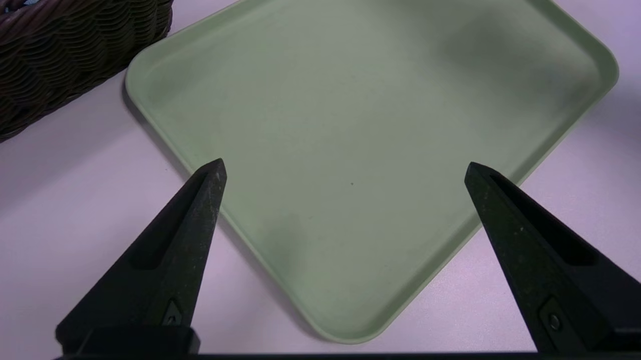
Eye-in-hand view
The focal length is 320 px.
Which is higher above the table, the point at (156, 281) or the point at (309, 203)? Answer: The point at (156, 281) is higher.
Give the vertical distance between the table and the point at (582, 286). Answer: Its height is 0.168 m.
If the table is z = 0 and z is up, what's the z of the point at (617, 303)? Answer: It's 0.171 m up.
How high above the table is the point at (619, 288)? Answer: It's 0.170 m up.
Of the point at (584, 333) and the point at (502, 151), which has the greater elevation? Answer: It's the point at (584, 333).
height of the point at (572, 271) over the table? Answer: Its height is 0.166 m.
